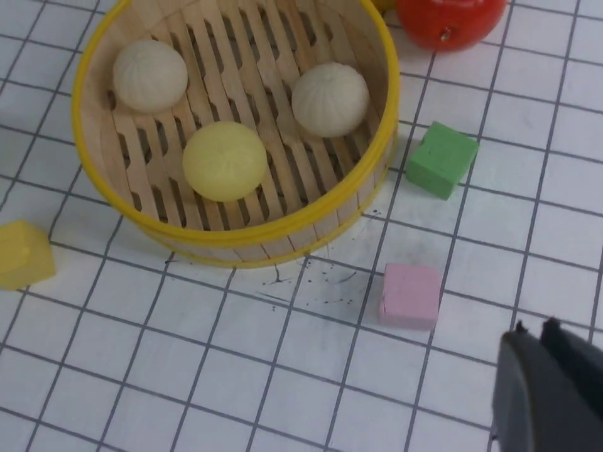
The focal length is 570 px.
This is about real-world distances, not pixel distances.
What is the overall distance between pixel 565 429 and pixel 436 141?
0.321 metres

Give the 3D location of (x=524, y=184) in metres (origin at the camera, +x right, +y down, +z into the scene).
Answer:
(0.158, -0.029, 0.404)

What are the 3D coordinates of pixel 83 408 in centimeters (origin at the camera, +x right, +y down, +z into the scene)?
(-14.9, 12.5, 39.2)

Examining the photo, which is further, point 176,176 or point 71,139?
point 71,139

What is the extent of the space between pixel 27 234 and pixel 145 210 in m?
0.085

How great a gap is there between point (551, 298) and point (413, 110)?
16.8 cm

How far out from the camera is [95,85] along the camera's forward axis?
16.41 inches

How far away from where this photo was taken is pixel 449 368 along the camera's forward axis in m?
0.369

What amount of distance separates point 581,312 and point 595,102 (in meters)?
0.158

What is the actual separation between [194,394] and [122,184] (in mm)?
156

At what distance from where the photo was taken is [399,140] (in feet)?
1.406

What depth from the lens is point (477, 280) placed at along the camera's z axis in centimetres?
38.6

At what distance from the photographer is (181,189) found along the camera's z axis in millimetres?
405

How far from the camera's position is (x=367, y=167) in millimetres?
355

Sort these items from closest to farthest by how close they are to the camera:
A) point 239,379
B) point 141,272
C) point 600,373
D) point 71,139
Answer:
point 600,373
point 239,379
point 141,272
point 71,139

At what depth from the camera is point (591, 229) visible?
388 mm

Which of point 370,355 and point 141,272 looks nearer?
point 370,355

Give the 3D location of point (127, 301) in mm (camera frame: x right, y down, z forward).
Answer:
(-125, 55, 413)

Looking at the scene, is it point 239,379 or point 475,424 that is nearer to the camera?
point 475,424

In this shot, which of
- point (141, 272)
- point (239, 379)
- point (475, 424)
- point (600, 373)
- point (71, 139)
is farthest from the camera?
point (71, 139)

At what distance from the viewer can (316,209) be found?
13.67 inches

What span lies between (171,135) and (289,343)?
0.174 metres

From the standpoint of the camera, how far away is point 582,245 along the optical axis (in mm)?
385
